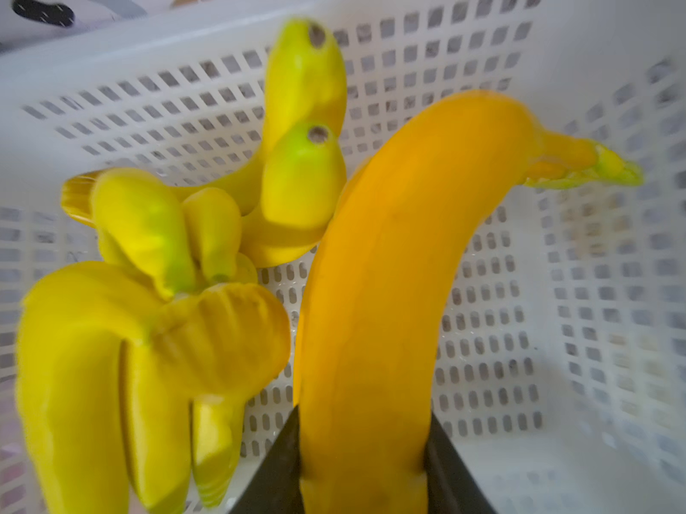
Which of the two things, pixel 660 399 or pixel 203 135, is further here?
pixel 203 135

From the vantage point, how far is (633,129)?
0.116 metres

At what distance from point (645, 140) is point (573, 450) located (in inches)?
5.95

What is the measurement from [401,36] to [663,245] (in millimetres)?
135

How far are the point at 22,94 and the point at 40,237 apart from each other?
7.0 cm

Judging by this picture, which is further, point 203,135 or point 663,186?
point 203,135

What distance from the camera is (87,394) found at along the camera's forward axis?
0.119 m

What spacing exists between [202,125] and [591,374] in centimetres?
24.7

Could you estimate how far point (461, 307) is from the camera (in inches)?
7.29

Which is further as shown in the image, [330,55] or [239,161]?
[239,161]

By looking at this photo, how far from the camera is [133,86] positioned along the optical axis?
14.2 centimetres

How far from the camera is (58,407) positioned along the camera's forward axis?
10.8 centimetres

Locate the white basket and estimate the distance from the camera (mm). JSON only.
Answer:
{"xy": [626, 312], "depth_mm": 127}

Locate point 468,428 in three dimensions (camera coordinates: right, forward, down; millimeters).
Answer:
(81, 179, 102)

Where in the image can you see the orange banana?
(385,267)

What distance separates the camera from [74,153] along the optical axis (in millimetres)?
175

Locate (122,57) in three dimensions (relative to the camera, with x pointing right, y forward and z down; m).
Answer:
(-0.095, 0.132, -0.081)

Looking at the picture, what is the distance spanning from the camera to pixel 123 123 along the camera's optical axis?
16.1cm

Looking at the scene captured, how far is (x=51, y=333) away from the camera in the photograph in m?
0.108
